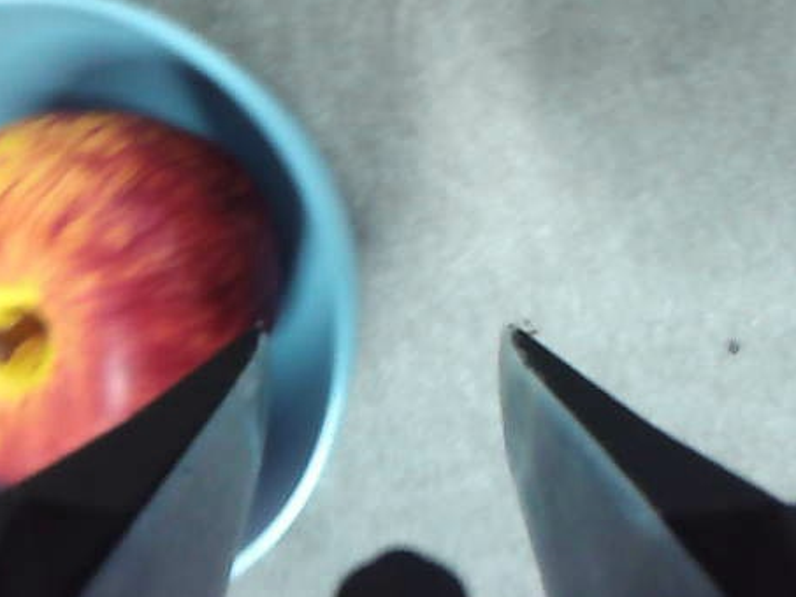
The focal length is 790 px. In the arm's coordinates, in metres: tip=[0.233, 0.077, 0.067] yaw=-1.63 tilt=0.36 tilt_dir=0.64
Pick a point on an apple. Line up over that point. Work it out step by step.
Apple: at (85, 253)
Spot straight below the gripper: (450, 275)
Gap right in the picture ~ -0.054 m
Gap up in the picture ~ 0.014 m
Picture right, in the arm's axes = (cos(yaw), sin(yaw)) = (cos(-1.63), sin(-1.63)) = (-0.059, -0.998)
Picture up, in the arm's axes = (-sin(yaw), cos(yaw)) = (0.998, -0.059)
Move = gap right * picture right + gap up * picture up = -0.054 * (-0.059, -0.998) + 0.014 * (0.998, -0.059) = (0.017, 0.053) m
Target = tip + move = (0.233, 0.077) + (0.017, 0.053) = (0.250, 0.130) m
Distance to move = sqrt(0.017**2 + 0.053**2) = 0.056 m
Already lined up (within 0.02 m)? 0.056 >= 0.02, so no
